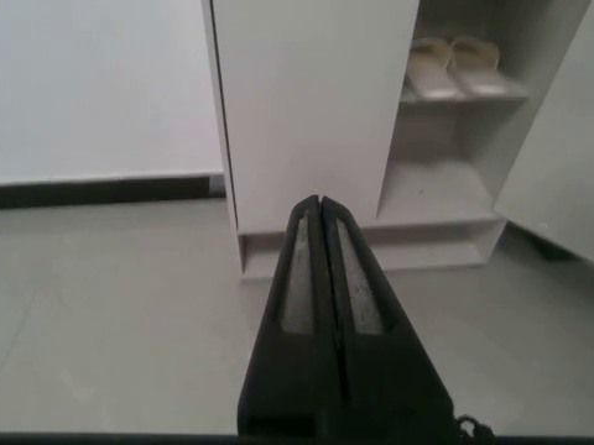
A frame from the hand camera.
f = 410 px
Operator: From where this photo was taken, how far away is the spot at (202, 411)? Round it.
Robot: about 24 inches
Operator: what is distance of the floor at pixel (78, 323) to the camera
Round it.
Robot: about 28 inches
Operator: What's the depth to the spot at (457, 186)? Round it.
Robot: about 31 inches
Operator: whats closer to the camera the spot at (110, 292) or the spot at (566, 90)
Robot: the spot at (566, 90)
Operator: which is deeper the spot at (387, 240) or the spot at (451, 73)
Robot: the spot at (387, 240)
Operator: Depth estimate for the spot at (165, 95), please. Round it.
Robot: about 31 inches
